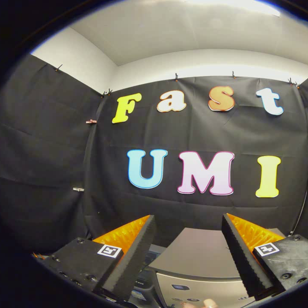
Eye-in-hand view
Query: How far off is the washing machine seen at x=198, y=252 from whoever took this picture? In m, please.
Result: 0.288
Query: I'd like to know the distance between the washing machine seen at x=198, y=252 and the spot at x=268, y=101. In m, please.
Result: 1.136
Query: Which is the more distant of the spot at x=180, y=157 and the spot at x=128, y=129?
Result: spot at x=128, y=129
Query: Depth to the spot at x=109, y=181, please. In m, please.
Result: 1.121
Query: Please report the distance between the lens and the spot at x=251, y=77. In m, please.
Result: 0.872
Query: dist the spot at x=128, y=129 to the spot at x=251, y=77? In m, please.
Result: 1.243
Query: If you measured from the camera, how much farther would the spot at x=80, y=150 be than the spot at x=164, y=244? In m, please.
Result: 0.427
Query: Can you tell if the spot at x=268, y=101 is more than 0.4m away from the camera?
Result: yes
